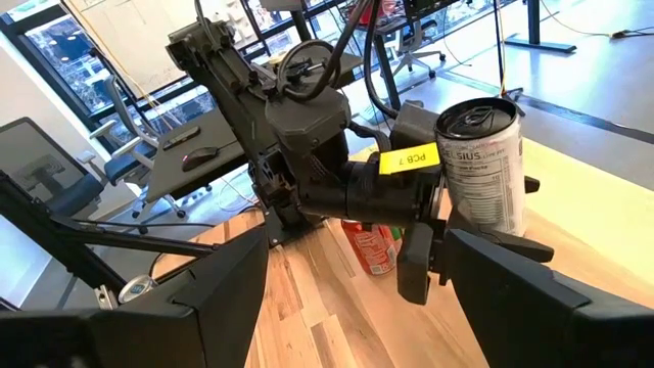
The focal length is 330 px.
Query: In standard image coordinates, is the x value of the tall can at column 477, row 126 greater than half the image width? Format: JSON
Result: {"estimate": "yes"}
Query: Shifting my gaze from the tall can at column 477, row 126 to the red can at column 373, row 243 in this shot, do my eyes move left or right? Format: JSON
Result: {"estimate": "left"}
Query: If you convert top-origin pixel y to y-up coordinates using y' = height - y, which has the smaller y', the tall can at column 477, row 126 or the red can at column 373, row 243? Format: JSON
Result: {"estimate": "the red can"}
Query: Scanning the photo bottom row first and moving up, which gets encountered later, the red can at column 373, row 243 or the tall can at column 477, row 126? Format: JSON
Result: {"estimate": "the tall can"}
